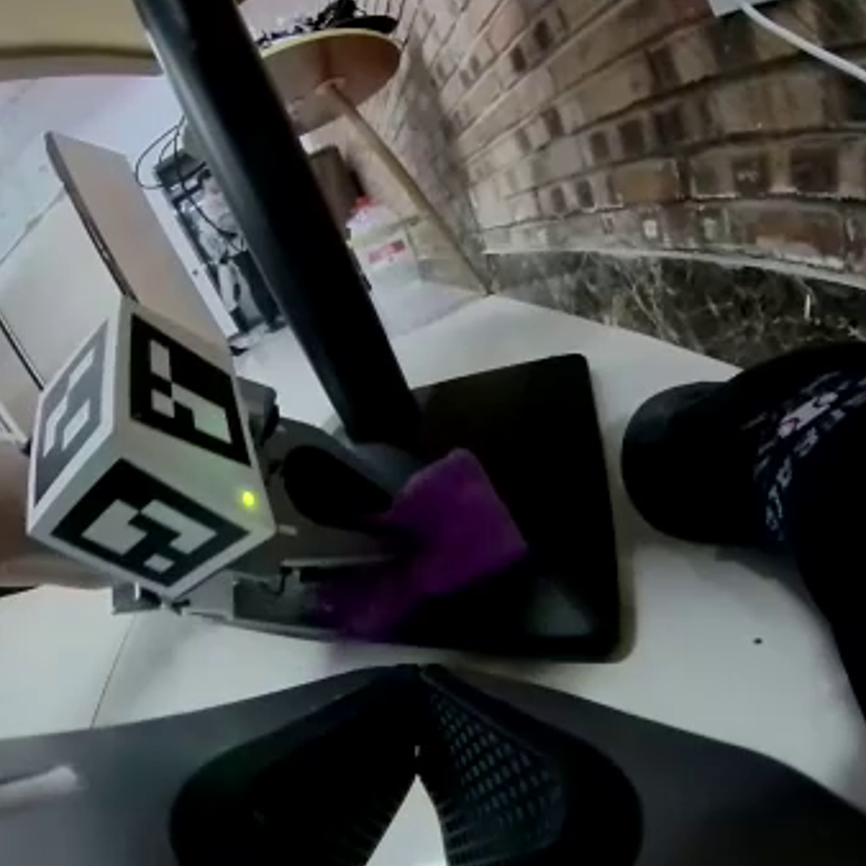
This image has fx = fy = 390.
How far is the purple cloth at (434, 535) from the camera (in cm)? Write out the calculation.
Actual size ~ 12.9 cm
Edges: (323, 601), (498, 499)
Size in pixels = sqrt((498 - 323)**2 + (601 - 499)**2) = 203 px
Depth = focal length * actual size / size in pixels = 390 * 12.9 / 203 = 24.8 cm
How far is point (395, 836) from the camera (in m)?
0.16
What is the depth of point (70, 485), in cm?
9.0
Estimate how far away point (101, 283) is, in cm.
162.3
